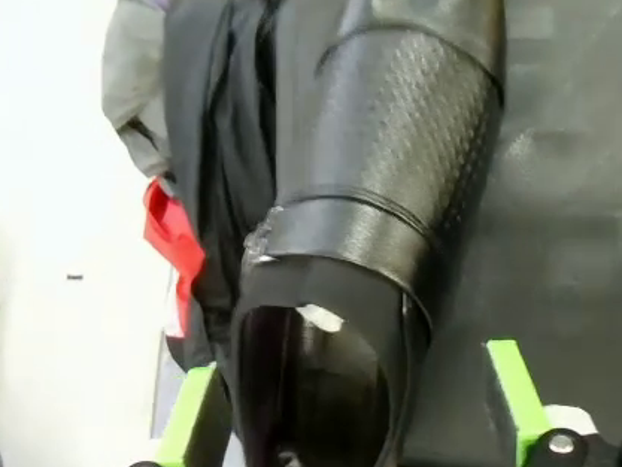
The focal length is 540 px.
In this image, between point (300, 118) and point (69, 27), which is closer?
point (300, 118)

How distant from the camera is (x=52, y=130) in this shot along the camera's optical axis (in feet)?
6.400

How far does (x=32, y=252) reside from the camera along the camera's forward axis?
74.33 inches

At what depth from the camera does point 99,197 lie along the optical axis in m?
1.760

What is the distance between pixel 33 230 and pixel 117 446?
885 millimetres

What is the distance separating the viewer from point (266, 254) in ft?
0.631

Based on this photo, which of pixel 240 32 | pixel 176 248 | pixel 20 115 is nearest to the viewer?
pixel 240 32

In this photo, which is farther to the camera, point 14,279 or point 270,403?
point 14,279

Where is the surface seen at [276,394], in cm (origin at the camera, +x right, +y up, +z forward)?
(-1.6, -7.1, 23.3)

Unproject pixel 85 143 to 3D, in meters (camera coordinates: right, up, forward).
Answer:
(-0.822, 0.319, 1.841)

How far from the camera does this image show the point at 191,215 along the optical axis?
0.768 m

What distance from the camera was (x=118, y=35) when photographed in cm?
68.5

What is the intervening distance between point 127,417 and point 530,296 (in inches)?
62.08

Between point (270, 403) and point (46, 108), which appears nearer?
point (270, 403)

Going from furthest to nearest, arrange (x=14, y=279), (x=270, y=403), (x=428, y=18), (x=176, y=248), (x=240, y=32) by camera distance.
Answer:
1. (x=14, y=279)
2. (x=176, y=248)
3. (x=240, y=32)
4. (x=270, y=403)
5. (x=428, y=18)

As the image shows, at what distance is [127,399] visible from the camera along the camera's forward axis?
1.565 m

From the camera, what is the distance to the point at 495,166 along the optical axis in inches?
9.13

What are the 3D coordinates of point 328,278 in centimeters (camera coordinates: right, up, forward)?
(0.6, -1.4, 17.1)

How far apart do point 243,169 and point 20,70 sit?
6.622 feet

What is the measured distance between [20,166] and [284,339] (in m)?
2.166

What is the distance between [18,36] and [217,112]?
7.085 feet

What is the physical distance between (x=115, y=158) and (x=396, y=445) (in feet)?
5.747

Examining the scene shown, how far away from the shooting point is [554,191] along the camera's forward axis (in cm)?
22.2
